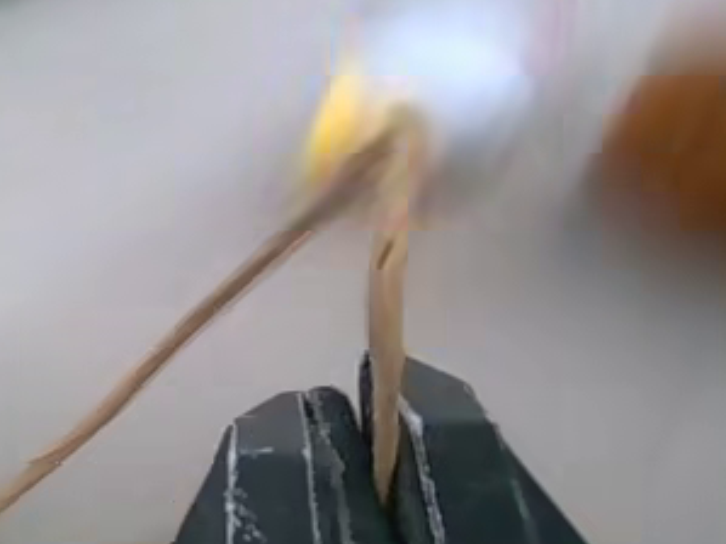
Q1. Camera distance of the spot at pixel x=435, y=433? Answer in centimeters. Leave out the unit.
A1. 7.5

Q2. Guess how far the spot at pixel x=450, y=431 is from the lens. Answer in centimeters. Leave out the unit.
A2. 7.5

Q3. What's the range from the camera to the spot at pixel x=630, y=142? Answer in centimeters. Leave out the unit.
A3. 29.7

